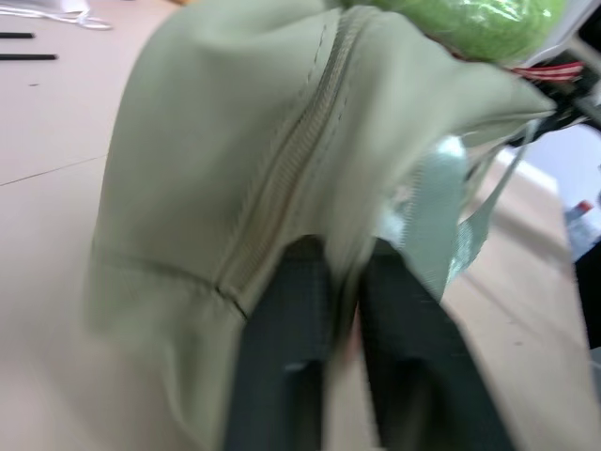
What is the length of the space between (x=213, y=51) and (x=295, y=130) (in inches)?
1.13

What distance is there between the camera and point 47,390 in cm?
14.2

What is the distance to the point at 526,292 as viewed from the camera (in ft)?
1.112

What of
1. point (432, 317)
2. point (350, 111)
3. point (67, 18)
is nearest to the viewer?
point (432, 317)

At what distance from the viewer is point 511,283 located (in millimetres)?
340

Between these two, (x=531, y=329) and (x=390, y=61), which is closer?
(x=390, y=61)

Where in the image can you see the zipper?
[300,142]

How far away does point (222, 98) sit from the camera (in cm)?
9.6

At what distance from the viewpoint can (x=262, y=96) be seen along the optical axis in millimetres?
95

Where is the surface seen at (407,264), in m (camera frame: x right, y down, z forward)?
(0.021, 0.008, 0.074)

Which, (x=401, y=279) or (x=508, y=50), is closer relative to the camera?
(x=401, y=279)

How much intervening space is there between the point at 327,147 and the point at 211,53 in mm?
38

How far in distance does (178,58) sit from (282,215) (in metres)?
0.050

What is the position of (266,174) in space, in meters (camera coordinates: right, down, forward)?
(-0.010, -0.014, 0.101)

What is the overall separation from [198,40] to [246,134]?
0.027 metres

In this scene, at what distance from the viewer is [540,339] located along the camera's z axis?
0.293 m

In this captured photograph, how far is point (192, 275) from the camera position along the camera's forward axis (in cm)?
11.0

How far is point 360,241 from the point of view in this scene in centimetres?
7.7
